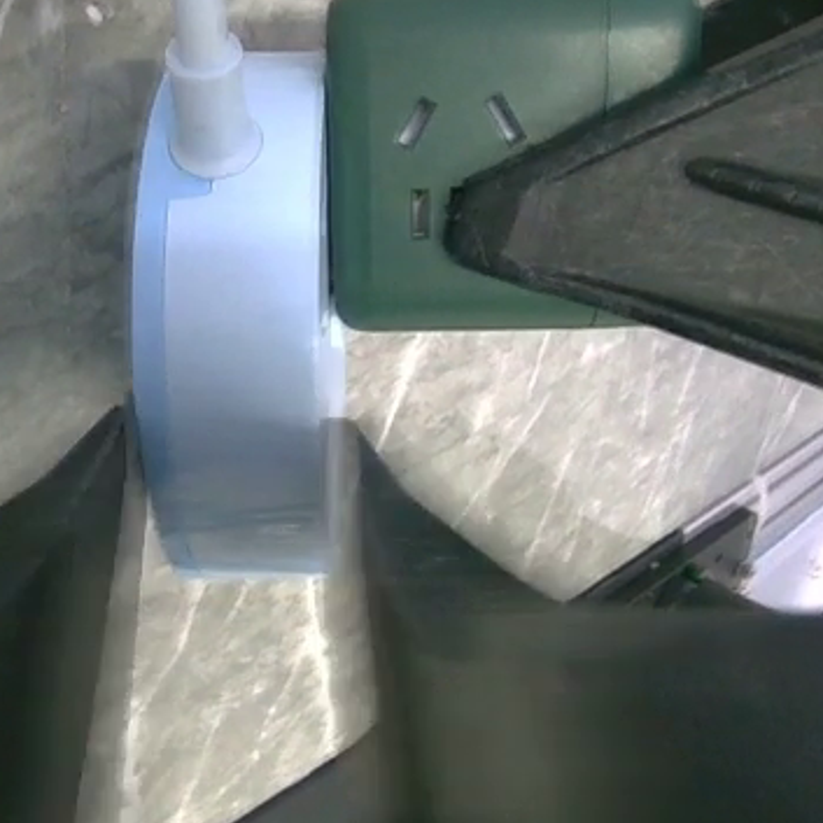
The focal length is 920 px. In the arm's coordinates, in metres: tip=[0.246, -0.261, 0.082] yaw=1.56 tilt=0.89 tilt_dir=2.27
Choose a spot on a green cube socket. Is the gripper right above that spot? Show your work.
Green cube socket: pixel (451, 75)
Going straight down, the gripper lands at: (242, 433)
Gap right in the picture: about 0.030 m
Gap up in the picture: about 0.056 m
Picture right, in the arm's axes = (cos(yaw), sin(yaw)) = (cos(1.56), sin(1.56)) = (0.011, 1.000)
Picture up, in the arm's axes = (-sin(yaw), cos(yaw)) = (-1.000, 0.011)
Move = gap right * picture right + gap up * picture up = 0.030 * (0.011, 1.000) + 0.056 * (-1.000, 0.011) = (-0.056, 0.031) m
Target = tip + move = (0.246, -0.261) + (-0.056, 0.031) = (0.190, -0.230) m
Distance to move = sqrt((-0.056)^2 + 0.031^2) = 0.064 m
Lined up (within 0.02 m)? 0.064 >= 0.02, so no
